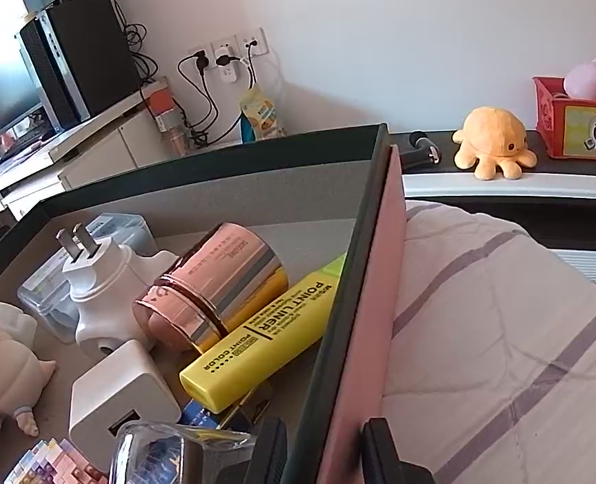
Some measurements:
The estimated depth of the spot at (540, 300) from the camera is 6.2 in.
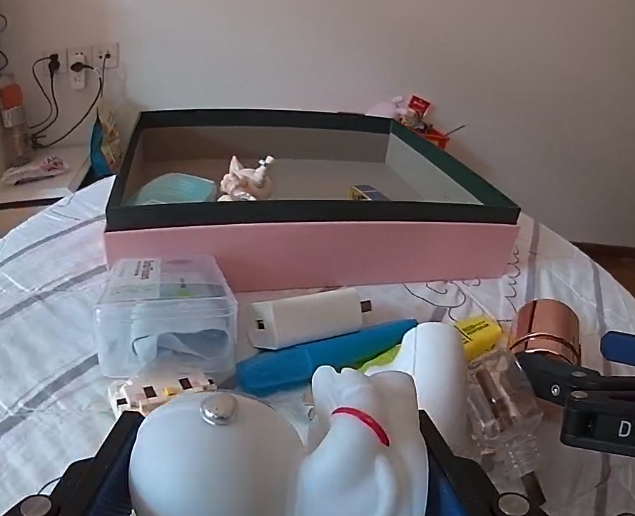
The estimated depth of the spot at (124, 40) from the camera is 45.6 in.
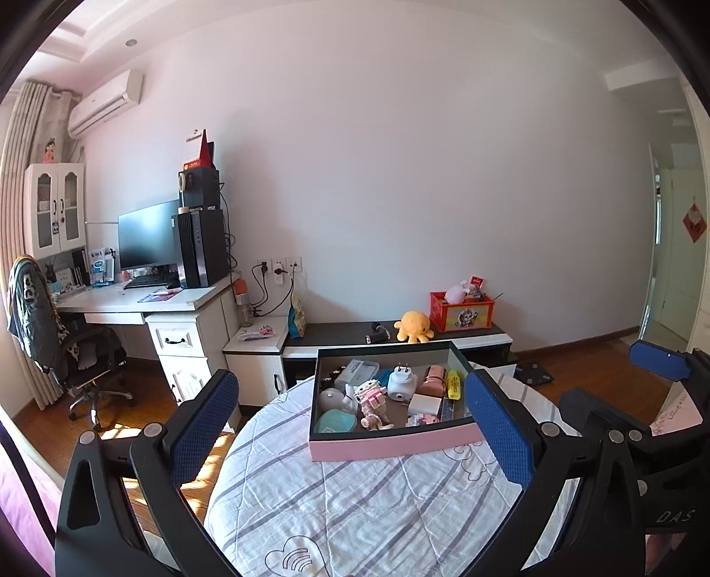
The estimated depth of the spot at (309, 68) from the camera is 46.7 in.
